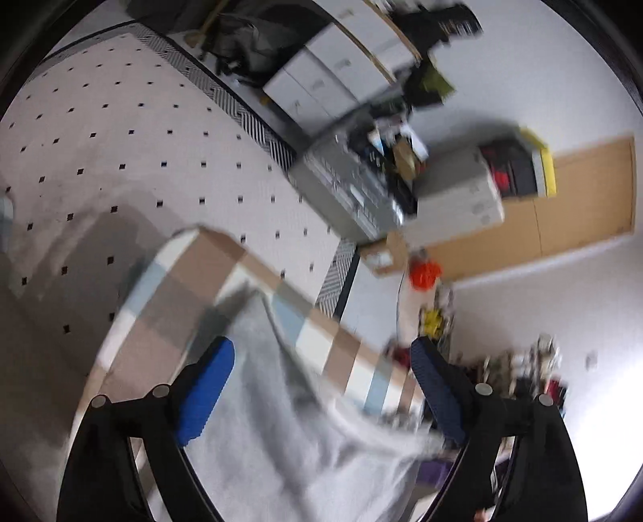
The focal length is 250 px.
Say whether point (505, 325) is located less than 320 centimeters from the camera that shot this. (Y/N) Y
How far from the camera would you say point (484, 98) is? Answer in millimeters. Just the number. 884
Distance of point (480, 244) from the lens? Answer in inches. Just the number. 66.7
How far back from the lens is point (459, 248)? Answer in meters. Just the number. 1.816
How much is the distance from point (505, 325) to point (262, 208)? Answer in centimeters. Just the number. 184.7
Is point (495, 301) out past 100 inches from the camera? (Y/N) N
